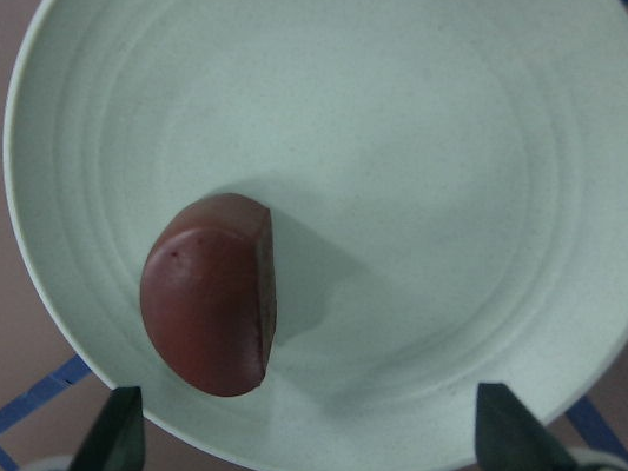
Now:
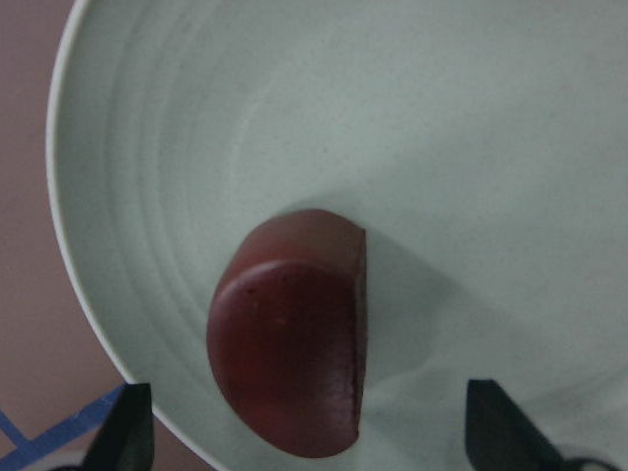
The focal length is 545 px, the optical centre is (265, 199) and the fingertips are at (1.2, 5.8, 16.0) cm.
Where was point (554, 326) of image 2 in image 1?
[419, 283]
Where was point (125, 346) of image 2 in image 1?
[71, 317]
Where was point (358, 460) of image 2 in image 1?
[273, 408]
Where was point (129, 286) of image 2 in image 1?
[74, 265]
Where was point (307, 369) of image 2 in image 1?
[220, 317]
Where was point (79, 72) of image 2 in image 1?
[32, 81]
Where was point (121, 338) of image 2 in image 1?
[68, 310]
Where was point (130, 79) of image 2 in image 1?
[75, 88]
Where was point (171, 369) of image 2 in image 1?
[112, 337]
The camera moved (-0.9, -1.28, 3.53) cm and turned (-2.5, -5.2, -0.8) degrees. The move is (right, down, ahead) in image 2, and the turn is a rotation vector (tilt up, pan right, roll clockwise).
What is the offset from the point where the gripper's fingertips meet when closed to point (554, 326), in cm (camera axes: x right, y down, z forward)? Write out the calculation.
Match in image 1: (419, 283)
Lens distortion: small
Without the rotation = (419, 283) rotated by (2.5, 5.2, 0.8) degrees = (472, 264)
Parallax in x = 472 - 554 = -82 px
Pixels from centre = 472 - 265 = 207 px
Depth = (focal length * move right - pixels from centre * move ahead) / parallax = (545 * (-0.9) - 207 * 3.53) / (-82) = (-490.5 - 730.71) / (-82) = -1221.21 / (-82) = 14.9 cm
Right of the camera = (x - centre x) * depth / focal length = (554 - 265) * 14.9 / 545 = 7.9 cm
Down from the camera = (y - centre y) * depth / focal length = (326 - 199) * 14.9 / 545 = 3.5 cm
Offset = (right, down, depth) - fingertips = (7.9, 3.5, 14.9) - (1.2, 5.8, 16.0) = (6.7, -2.3, -1.1) cm
Between the fingers? no
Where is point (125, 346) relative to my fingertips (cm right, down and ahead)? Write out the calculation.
Match in image 1: (71, 317)
Lens distortion: small
Without the rotation = (71, 317) rotated by (2.5, 5.2, 0.8) degrees = (125, 287)
Parallax in y = 287 - 346 = -59 px
Pixels from centre = 287 - 199 = 88 px
Depth = (focal length * move down - pixels from centre * move ahead) / parallax = (545 * (-1.28) - 88 * 3.53) / (-59) = (-697.6 - 310.64) / (-59) = -1008.24 / (-59) = 17.1 cm
Right of the camera = (x - centre x) * depth / focal length = (125 - 265) * 17.1 / 545 = -4.4 cm
Down from the camera = (y - centre y) * depth / focal length = (346 - 199) * 17.1 / 545 = 4.6 cm
Offset = (right, down, depth) - fingertips = (-4.4, 4.6, 17.1) - (1.2, 5.8, 16.0) = (-5.6, -1.2, 1.1) cm
Between the fingers? no
